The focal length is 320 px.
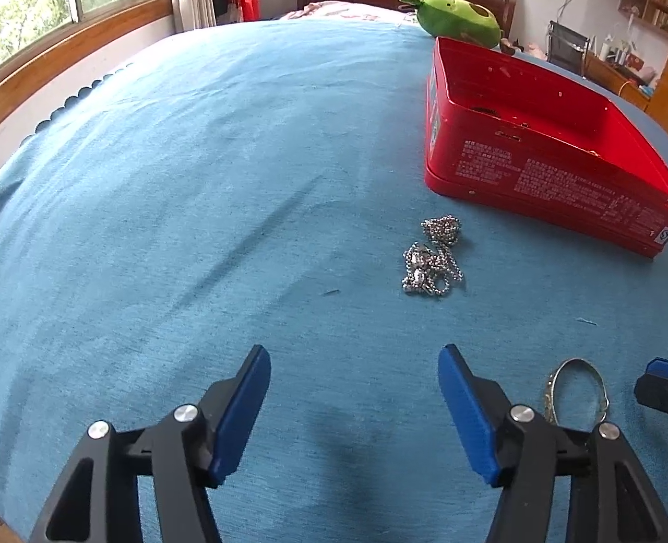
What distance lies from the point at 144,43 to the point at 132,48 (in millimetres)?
107

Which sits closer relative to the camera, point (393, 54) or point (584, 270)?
point (584, 270)

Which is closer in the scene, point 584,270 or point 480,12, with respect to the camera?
point 584,270

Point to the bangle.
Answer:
(579, 361)

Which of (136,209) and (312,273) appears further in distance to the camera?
(136,209)

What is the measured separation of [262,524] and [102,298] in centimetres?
15.7

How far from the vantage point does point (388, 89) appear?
0.316 m

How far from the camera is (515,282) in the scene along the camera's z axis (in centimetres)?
17.4

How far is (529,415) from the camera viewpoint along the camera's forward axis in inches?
2.63

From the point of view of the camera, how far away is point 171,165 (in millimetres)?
232

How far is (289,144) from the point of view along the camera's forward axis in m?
0.243

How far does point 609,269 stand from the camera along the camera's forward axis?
180 millimetres

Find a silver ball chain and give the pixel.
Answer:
(431, 257)

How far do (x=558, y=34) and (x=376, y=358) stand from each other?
263.8 centimetres

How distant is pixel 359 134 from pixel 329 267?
0.139 meters

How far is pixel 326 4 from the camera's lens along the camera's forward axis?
1.840 metres

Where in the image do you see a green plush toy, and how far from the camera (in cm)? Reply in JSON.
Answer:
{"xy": [457, 19], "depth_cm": 45.1}

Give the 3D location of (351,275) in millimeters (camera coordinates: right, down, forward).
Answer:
(9, 2, 175)

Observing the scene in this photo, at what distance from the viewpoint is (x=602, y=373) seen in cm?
13.6

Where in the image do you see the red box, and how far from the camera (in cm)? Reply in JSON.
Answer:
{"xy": [551, 181], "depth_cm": 17.5}

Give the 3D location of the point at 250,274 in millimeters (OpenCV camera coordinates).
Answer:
(-46, 2, 174)
